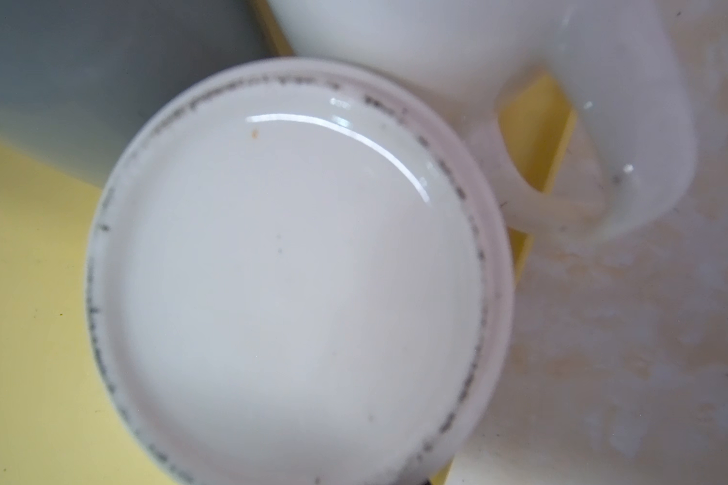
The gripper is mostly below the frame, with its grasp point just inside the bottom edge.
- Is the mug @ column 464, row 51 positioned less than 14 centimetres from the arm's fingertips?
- yes
